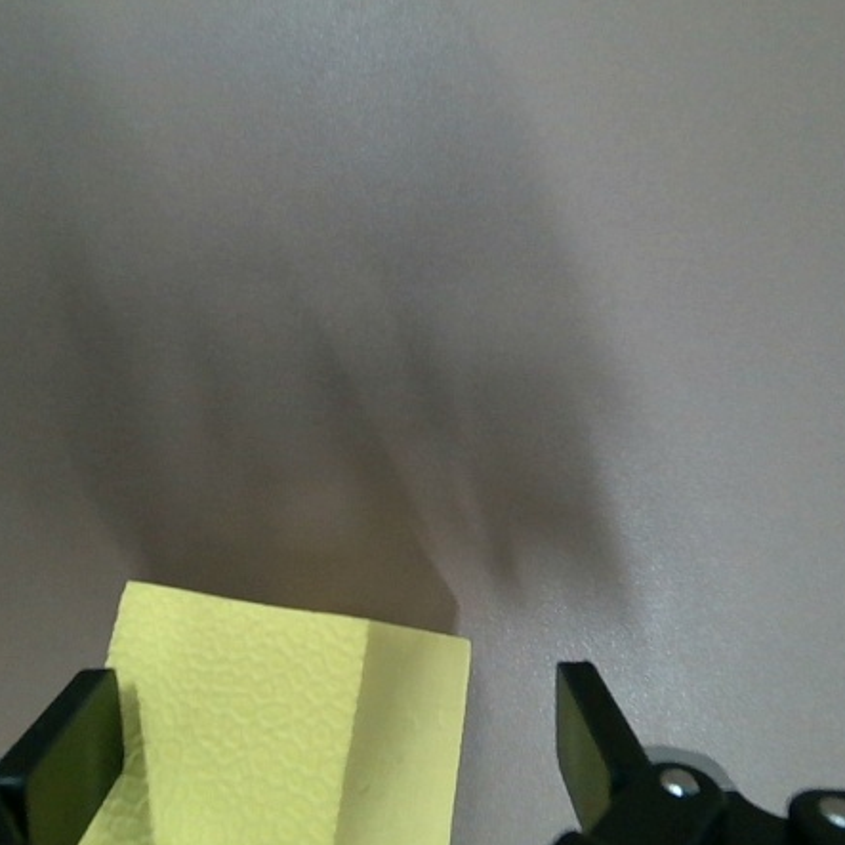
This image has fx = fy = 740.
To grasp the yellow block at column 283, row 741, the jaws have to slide left.
